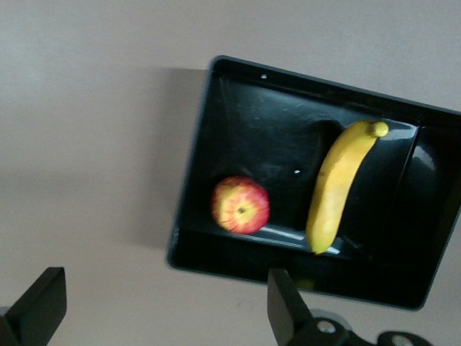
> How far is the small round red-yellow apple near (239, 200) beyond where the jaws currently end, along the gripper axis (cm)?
About 25.2 cm
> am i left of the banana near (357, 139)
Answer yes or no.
Yes
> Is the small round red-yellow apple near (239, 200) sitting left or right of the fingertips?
Right
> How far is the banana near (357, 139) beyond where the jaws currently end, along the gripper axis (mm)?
About 253 mm
